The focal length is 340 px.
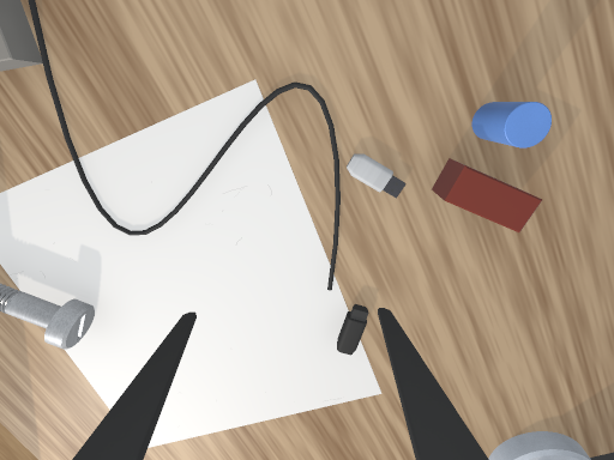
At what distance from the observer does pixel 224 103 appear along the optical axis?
0.23 metres

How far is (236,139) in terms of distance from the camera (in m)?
0.24

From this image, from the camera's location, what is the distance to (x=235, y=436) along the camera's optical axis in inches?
13.40

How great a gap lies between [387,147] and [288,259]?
0.11 m

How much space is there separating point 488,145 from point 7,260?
0.39 metres

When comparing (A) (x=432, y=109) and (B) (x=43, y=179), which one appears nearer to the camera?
(A) (x=432, y=109)

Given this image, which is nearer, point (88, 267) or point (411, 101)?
point (411, 101)

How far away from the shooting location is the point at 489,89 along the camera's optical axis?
8.43 inches

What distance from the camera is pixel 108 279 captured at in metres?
0.28

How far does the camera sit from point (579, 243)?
0.805 feet

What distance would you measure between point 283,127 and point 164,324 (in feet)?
0.65

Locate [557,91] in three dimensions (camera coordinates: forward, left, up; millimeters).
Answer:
(212, -157, 87)

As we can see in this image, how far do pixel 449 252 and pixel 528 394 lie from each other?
16.1 cm

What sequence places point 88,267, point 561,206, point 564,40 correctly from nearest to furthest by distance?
point 564,40 < point 561,206 < point 88,267

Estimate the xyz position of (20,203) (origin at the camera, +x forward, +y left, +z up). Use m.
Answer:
(0.265, 0.225, 0.021)

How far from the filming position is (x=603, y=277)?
25.3cm

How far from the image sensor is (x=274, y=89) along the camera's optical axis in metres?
0.22
